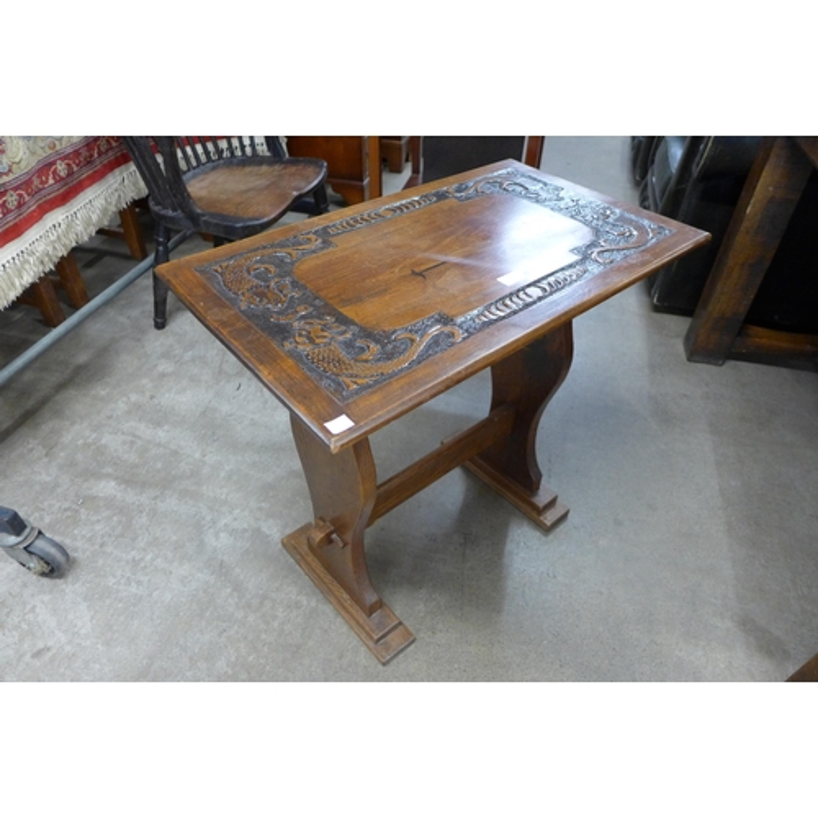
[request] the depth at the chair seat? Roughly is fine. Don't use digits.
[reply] One hundred ninety-one centimetres.
